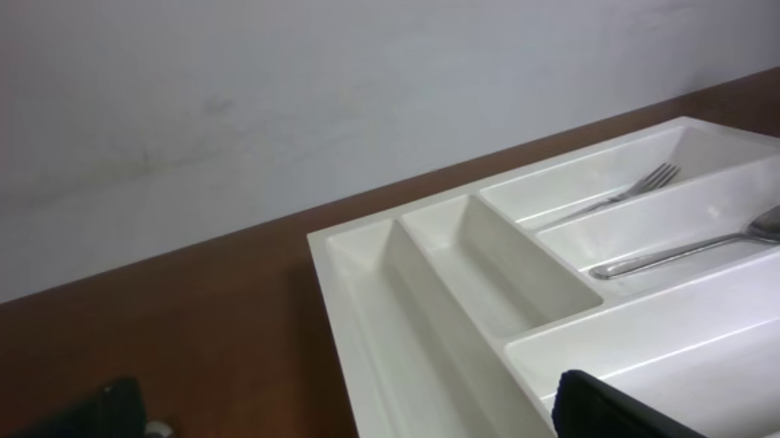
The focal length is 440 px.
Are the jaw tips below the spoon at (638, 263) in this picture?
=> yes
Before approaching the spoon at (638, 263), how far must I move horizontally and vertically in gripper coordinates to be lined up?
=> right 24.2cm; down 10.5cm
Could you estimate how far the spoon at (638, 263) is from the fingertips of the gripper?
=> 36.4cm
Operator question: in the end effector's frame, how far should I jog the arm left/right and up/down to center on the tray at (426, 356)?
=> right 5.7cm; down 15.4cm
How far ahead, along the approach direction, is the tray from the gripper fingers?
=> 19.1cm
